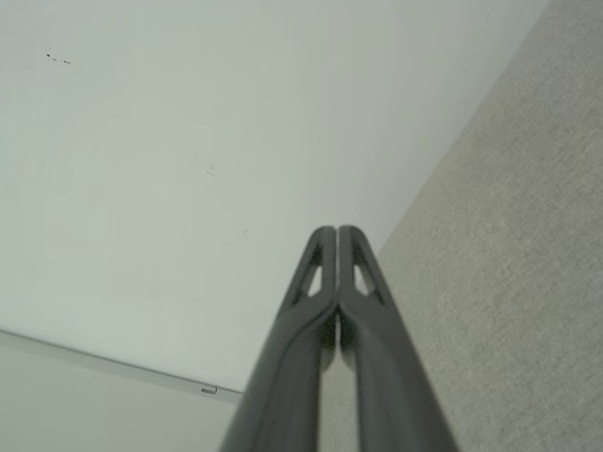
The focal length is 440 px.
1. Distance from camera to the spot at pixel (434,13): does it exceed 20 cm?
Yes
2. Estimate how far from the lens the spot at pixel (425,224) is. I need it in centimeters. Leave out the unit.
40
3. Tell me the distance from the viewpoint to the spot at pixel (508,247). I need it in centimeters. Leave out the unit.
27
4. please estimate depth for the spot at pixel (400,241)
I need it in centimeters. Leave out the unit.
45
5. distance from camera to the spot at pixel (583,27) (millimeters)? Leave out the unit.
272
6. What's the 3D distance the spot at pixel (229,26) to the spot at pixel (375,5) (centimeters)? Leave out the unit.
19
